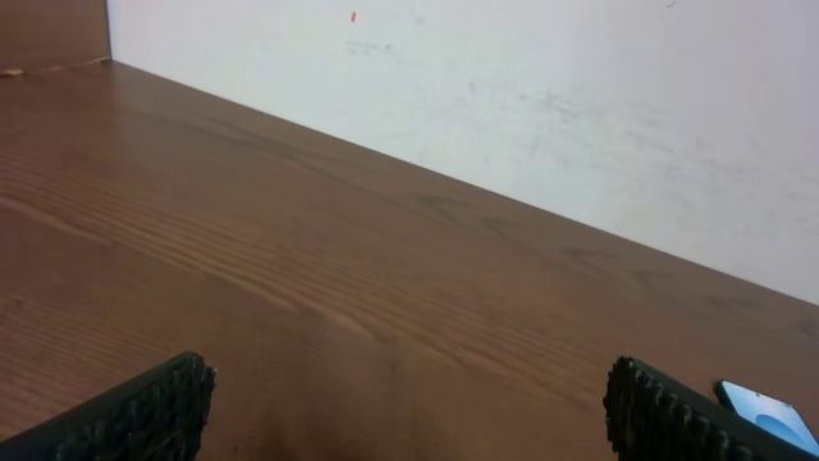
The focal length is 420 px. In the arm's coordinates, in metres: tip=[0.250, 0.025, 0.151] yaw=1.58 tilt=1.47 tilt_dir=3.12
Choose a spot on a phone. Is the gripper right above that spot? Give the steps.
Phone: at (760, 409)
Going straight down, the gripper lands: below the picture
Gap right in the picture ~ 0.369 m
Gap up in the picture ~ 0.166 m
Picture right, in the arm's axes = (cos(yaw), sin(yaw)) = (cos(1.58), sin(1.58)) = (-0.009, 1.000)
Picture up, in the arm's axes = (-sin(yaw), cos(yaw)) = (-1.000, -0.009)
Move = gap right * picture right + gap up * picture up = 0.369 * (-0.009, 1.000) + 0.166 * (-1.000, -0.009) = (-0.169, 0.368) m
Target = tip + move = (0.250, 0.025) + (-0.169, 0.368) = (0.081, 0.393) m
Distance to move = sqrt((-0.169)**2 + 0.368**2) = 0.405 m
Lined up (within 0.02 m)? 0.405 >= 0.02, so no
